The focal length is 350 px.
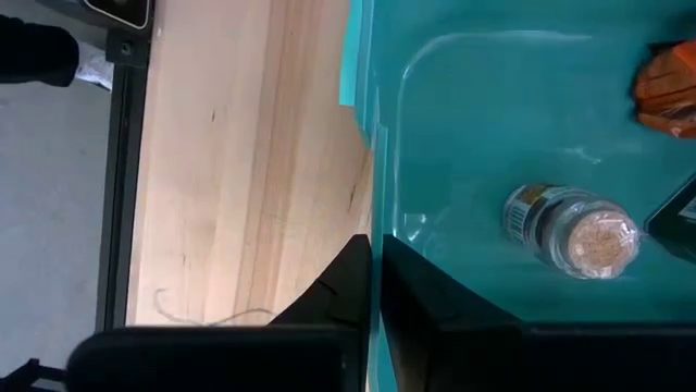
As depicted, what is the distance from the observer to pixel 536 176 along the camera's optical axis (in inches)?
7.85

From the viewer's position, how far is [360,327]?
60 mm

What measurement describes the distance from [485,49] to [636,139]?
0.098m

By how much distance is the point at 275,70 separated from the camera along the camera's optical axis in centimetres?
20.6

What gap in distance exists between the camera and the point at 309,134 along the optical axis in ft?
0.691

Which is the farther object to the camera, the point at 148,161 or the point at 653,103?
the point at 148,161

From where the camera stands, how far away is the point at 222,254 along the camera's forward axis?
0.738 feet

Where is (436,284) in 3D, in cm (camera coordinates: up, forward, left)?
(-1.8, 7.2, -1.8)

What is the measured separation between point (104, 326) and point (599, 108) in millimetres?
334

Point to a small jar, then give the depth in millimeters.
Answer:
(571, 231), 154 millimeters

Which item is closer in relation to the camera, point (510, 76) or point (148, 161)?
point (510, 76)

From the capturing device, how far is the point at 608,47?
187mm

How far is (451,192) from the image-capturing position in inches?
7.92

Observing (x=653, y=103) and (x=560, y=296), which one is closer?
(x=653, y=103)

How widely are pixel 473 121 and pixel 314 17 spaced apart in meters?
0.106

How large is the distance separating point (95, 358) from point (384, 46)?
0.598 ft

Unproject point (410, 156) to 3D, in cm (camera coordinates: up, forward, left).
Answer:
(2.1, 19.9, -3.6)

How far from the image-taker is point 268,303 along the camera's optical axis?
0.751 feet

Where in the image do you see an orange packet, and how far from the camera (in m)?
(669, 76), 0.173 m
